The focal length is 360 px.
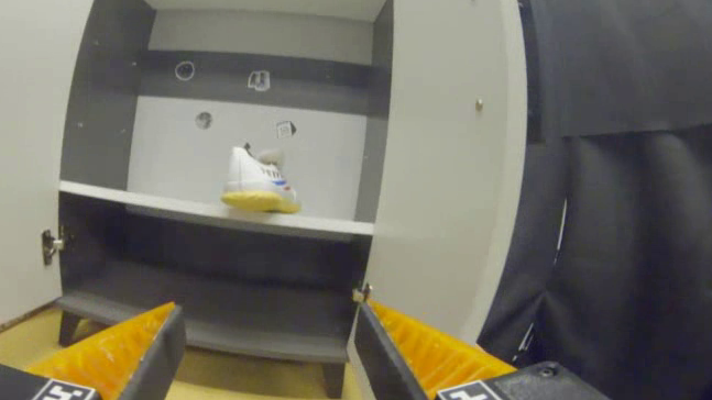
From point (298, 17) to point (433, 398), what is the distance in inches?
30.97

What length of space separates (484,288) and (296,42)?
2.216 feet

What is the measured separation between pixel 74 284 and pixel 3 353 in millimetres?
212

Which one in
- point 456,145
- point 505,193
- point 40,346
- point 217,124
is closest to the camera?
point 505,193

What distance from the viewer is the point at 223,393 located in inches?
17.34

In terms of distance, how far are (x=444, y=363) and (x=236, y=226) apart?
2.055 feet

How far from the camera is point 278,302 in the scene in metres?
0.582

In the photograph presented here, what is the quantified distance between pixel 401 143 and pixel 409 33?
0.484 feet

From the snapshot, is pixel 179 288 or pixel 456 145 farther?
pixel 179 288

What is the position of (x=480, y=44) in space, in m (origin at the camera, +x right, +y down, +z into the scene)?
(0.093, -0.116, 0.212)

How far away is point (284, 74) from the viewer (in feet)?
2.229

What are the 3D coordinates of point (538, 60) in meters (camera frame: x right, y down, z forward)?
(0.672, -0.510, 1.025)

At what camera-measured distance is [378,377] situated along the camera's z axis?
11.8cm

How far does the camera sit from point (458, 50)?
0.248m

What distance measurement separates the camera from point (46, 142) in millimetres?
336

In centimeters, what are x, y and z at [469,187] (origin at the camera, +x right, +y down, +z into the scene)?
(7.7, -0.8, 22.9)

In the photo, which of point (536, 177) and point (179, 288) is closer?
point (179, 288)

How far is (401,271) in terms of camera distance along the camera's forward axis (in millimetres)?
332

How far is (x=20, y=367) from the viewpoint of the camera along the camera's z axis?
0.965ft

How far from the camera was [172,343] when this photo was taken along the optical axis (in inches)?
4.59

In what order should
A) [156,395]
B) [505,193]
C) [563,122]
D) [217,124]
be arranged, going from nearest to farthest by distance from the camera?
[156,395], [505,193], [217,124], [563,122]

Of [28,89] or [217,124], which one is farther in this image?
[217,124]

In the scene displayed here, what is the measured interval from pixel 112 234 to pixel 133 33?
477mm
